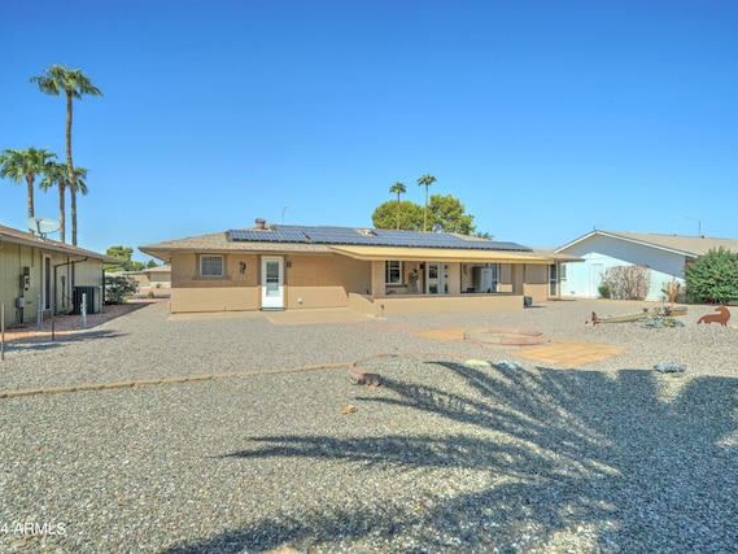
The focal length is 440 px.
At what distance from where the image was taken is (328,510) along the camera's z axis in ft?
11.0

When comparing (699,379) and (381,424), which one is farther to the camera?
(699,379)

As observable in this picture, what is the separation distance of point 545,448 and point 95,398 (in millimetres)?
5872

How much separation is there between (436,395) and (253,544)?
144 inches

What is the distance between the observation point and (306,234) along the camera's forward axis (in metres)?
23.1

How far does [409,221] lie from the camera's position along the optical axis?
5751cm

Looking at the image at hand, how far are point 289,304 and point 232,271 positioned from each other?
2907 mm

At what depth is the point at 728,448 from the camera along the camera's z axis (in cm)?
456

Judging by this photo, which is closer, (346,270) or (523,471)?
(523,471)

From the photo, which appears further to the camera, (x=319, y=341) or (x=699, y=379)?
(x=319, y=341)

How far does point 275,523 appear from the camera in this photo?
126 inches

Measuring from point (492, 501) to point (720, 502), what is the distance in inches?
75.2

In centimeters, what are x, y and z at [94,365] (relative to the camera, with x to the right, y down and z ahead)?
(-518, 167, 850)

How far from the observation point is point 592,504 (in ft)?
11.2

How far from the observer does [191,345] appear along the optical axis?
10857 millimetres

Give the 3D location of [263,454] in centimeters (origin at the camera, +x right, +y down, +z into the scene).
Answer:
(-104, 177, 440)

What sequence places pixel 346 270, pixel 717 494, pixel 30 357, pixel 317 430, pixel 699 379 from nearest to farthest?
pixel 717 494
pixel 317 430
pixel 699 379
pixel 30 357
pixel 346 270

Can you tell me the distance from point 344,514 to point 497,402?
3.24 metres

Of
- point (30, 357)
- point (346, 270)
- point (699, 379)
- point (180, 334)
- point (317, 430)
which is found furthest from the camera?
point (346, 270)

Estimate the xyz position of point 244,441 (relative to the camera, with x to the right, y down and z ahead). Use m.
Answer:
(-1.32, 1.75, 4.72)

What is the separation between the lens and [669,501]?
3495mm

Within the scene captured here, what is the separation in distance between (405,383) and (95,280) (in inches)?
1019

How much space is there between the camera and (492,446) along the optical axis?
456 centimetres
